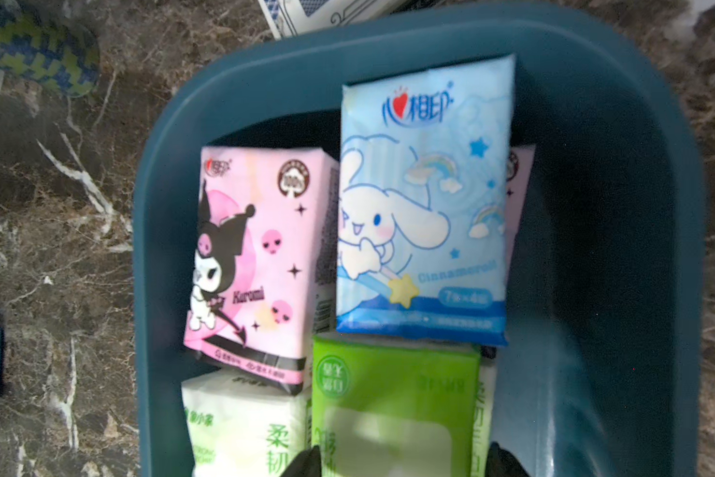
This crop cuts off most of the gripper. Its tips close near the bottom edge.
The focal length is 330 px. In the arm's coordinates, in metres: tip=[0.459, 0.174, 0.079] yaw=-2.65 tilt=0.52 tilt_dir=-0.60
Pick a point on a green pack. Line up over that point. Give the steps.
Green pack: at (392, 405)
Where the gripper would land: (401, 461)
Error right in the picture: about -0.003 m
Error up in the picture: about 0.015 m
Picture right, in the arm's axes = (cos(yaw), sin(yaw)) = (cos(-2.65), sin(-2.65)) = (-0.882, -0.472)
Picture up, in the arm's axes = (-sin(yaw), cos(yaw)) = (0.472, -0.882)
Move = error right * picture right + error up * picture up = -0.003 * (-0.882, -0.472) + 0.015 * (0.472, -0.882) = (0.010, -0.012) m
New position = tip + move = (0.459, 0.174) + (0.010, -0.012) = (0.469, 0.162) m
Distance to move = sqrt(0.010^2 + (-0.012)^2) = 0.016 m
Already lined up (within 0.02 m)? 0.016 < 0.02, so yes
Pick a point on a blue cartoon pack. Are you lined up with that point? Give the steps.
Blue cartoon pack: at (421, 261)
Where the gripper would land: (401, 461)
Error right in the picture: about 0.006 m
Error up in the picture: about 0.055 m
Picture right, in the arm's axes = (cos(yaw), sin(yaw)) = (cos(-2.65), sin(-2.65)) = (-0.882, -0.472)
Picture up, in the arm's axes = (-sin(yaw), cos(yaw)) = (0.472, -0.882)
Move = error right * picture right + error up * picture up = 0.006 * (-0.882, -0.472) + 0.055 * (0.472, -0.882) = (0.021, -0.051) m
New position = tip + move = (0.459, 0.174) + (0.021, -0.051) = (0.480, 0.123) m
Distance to move = sqrt(0.021^2 + (-0.051)^2) = 0.055 m
Lined up (within 0.02 m)? 0.055 >= 0.02, so no
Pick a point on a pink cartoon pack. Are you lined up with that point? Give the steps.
Pink cartoon pack: at (264, 277)
Where the gripper would land: (401, 461)
Error right in the picture: about -0.047 m
Error up in the picture: about 0.050 m
Picture right, in the arm's axes = (cos(yaw), sin(yaw)) = (cos(-2.65), sin(-2.65)) = (-0.882, -0.472)
Picture up, in the arm's axes = (-sin(yaw), cos(yaw)) = (0.472, -0.882)
Move = error right * picture right + error up * picture up = -0.047 * (-0.882, -0.472) + 0.050 * (0.472, -0.882) = (0.065, -0.022) m
New position = tip + move = (0.459, 0.174) + (0.065, -0.022) = (0.524, 0.152) m
Distance to move = sqrt(0.065^2 + (-0.022)^2) = 0.069 m
Lined up (within 0.02 m)? 0.069 >= 0.02, so no
